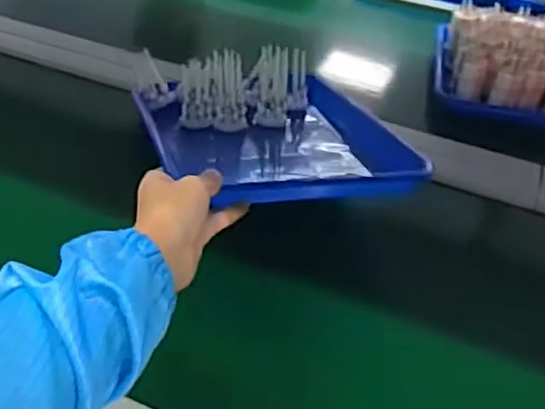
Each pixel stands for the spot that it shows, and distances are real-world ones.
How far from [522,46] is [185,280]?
0.610m

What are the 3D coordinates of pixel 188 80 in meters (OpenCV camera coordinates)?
(-0.096, -0.140, 0.748)

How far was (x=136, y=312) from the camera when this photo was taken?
387 millimetres

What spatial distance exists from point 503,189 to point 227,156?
1.025 feet

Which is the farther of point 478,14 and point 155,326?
point 478,14

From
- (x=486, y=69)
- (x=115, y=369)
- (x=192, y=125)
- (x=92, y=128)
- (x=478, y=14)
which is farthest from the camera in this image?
(x=92, y=128)

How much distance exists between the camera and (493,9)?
960 mm

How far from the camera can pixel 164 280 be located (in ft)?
1.424

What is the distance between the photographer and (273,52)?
2.683 feet

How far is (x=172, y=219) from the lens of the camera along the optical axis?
18.43 inches

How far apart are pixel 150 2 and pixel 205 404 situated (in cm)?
128.6

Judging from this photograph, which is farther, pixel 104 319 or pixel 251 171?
pixel 251 171

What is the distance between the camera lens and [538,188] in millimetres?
767

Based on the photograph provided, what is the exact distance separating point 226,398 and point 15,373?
0.958 feet

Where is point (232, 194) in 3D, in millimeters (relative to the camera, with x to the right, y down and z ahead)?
(-36, -9, 590)

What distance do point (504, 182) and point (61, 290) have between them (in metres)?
0.565

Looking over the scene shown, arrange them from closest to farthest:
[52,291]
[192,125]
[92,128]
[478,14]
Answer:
1. [52,291]
2. [192,125]
3. [478,14]
4. [92,128]

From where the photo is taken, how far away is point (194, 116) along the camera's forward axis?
2.467 ft

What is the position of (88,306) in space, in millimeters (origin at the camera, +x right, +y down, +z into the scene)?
(-103, 57, 372)

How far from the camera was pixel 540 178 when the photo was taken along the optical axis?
77.5cm

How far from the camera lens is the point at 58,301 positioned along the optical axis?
1.176 feet

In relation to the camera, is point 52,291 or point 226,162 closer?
point 52,291

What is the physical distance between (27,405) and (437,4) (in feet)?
2.788
